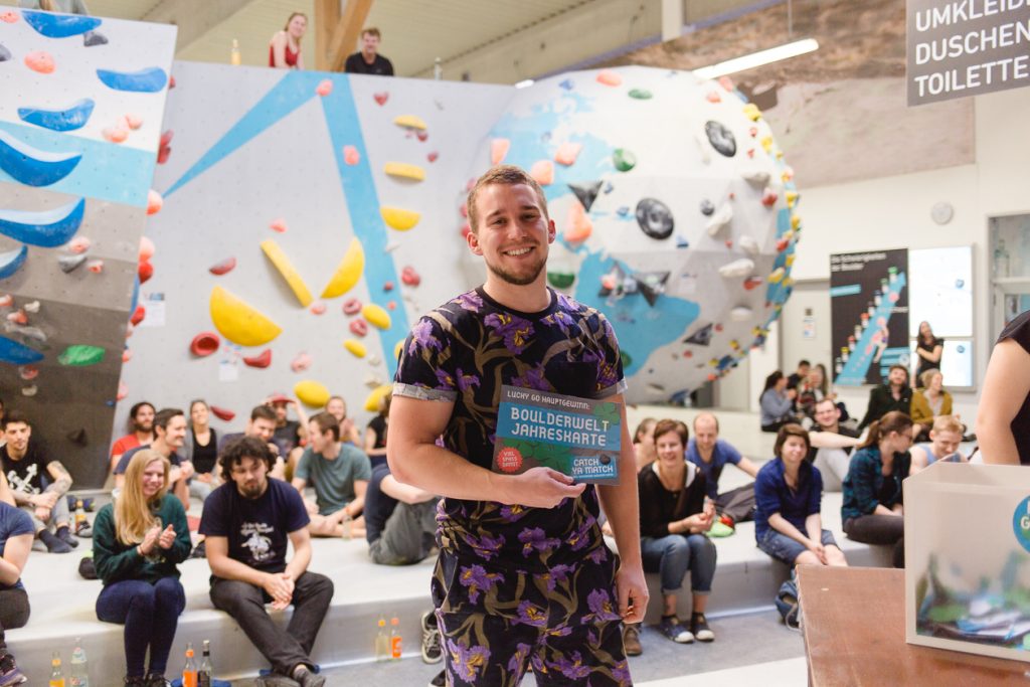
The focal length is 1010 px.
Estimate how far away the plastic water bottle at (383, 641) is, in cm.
479.7
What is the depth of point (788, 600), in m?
5.441
